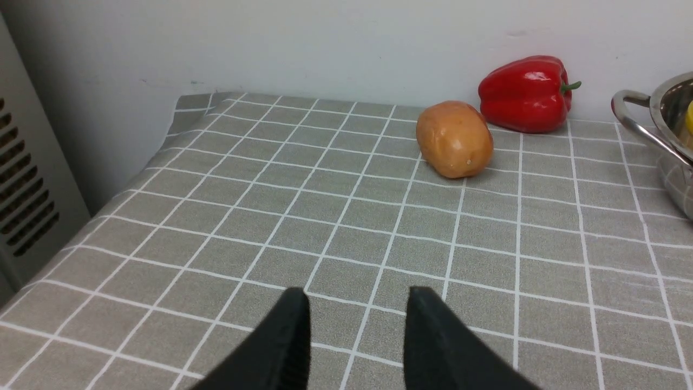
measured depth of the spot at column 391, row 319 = 314 millimeters.
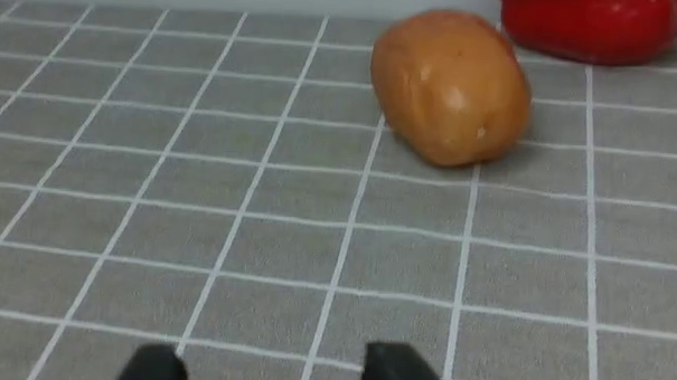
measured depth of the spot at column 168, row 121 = 486 millimeters.
